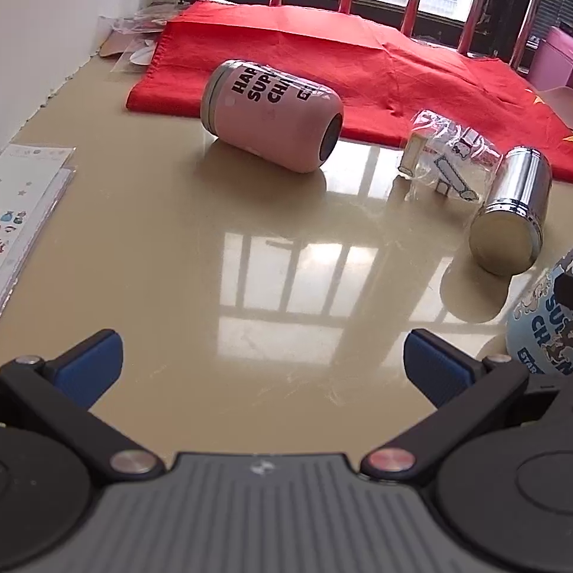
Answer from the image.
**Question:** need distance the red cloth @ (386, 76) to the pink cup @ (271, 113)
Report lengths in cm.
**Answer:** Approx. 26.4 centimetres.

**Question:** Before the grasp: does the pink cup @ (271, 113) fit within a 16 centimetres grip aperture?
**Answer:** Yep.

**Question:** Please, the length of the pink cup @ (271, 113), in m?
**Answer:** Approx. 0.123 metres.

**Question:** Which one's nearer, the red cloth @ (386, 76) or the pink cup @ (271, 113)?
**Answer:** The pink cup.

